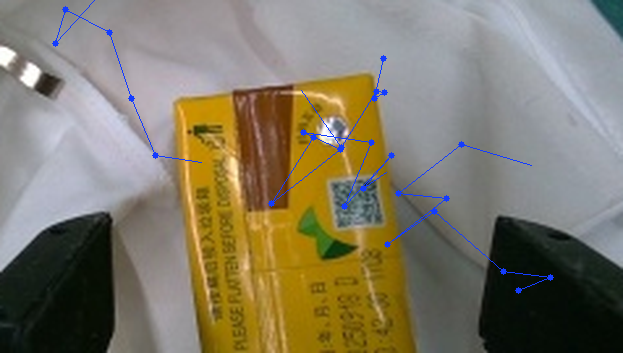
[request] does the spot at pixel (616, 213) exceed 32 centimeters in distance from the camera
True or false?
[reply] False.
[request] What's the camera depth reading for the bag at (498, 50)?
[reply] 18.9 centimeters.
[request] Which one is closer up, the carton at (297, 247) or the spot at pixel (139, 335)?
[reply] The carton at (297, 247).
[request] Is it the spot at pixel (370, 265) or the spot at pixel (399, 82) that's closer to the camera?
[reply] The spot at pixel (370, 265).
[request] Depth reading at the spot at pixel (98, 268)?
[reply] 8.8 centimeters.
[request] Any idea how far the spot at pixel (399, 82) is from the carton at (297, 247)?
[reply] 11.0 centimeters.
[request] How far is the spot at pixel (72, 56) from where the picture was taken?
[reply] 20.4 centimeters.
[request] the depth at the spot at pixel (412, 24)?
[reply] 19.8 centimeters.
